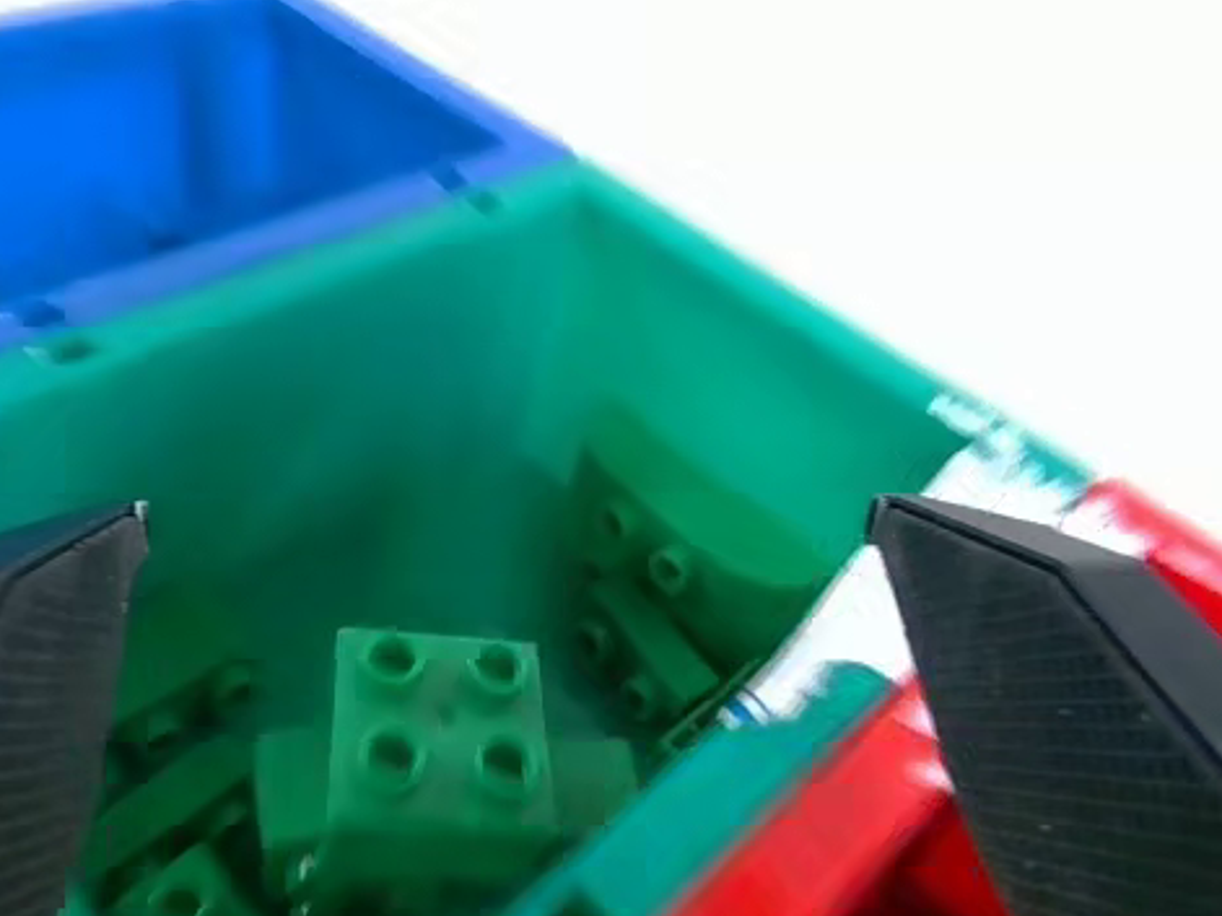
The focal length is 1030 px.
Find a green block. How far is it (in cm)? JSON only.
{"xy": [631, 647], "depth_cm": 19.4}
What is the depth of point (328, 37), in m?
0.260
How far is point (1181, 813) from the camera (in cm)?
6.2
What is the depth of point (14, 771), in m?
0.071
